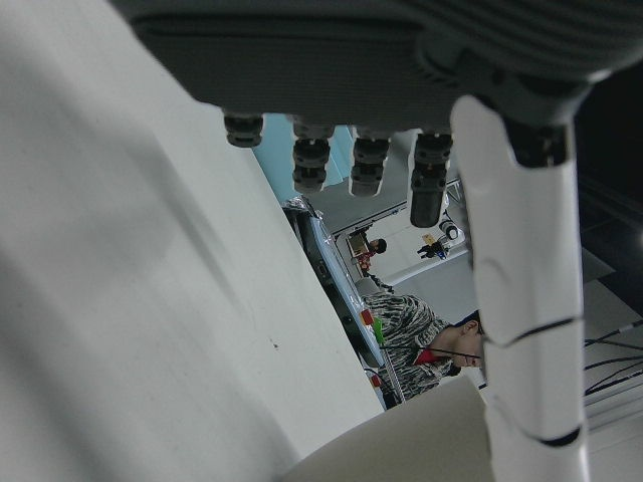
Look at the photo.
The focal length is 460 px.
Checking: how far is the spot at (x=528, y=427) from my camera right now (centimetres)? 9.0 centimetres
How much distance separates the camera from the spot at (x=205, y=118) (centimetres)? 40.3 centimetres
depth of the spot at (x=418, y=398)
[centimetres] 22.3 centimetres
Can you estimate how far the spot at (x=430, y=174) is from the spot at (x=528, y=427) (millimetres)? 122 millimetres
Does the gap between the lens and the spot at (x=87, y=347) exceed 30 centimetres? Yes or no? no
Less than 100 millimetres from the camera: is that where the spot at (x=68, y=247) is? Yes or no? no
